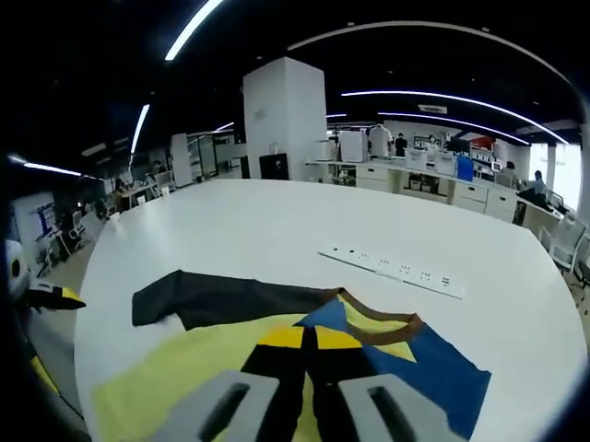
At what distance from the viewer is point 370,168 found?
2.048 m

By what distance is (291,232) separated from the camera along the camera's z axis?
47.8 cm

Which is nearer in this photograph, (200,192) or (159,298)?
(159,298)

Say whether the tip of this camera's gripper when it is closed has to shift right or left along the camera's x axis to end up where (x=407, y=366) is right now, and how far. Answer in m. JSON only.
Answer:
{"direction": "right", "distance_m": 0.100}

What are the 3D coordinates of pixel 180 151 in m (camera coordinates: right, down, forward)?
(-3.807, -2.590, 4.658)

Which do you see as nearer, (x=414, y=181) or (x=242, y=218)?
(x=242, y=218)

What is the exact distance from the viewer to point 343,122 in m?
5.328

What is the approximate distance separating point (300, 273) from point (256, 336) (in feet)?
0.479

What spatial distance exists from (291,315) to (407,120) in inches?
248.90

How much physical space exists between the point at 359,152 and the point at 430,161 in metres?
0.842

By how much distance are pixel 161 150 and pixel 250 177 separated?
3.695 meters

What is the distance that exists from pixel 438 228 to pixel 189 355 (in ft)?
2.006

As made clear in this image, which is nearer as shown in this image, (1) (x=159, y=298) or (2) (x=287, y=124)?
(1) (x=159, y=298)

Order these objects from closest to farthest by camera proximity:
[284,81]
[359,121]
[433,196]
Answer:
[284,81] < [433,196] < [359,121]

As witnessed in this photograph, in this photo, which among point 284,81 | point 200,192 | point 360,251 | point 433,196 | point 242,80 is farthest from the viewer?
point 433,196

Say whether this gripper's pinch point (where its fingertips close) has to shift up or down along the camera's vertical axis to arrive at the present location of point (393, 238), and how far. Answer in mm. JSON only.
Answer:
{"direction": "up", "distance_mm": 48}

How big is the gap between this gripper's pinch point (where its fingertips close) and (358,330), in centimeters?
11.7

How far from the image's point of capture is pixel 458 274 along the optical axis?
0.913ft

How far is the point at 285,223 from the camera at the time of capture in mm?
536

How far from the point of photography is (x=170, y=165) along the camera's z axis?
4.526 metres

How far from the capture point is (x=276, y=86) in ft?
7.356

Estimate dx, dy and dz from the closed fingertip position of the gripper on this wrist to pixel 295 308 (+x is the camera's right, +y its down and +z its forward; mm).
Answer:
(-24, 46, 128)

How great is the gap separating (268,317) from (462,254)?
16.49 inches

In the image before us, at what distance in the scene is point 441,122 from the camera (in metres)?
3.844

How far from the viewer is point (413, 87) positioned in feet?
9.590

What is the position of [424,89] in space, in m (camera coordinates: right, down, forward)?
(2.723, -3.317, 2.817)

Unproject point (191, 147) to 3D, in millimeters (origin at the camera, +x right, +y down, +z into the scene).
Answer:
(-3543, -2761, 4882)
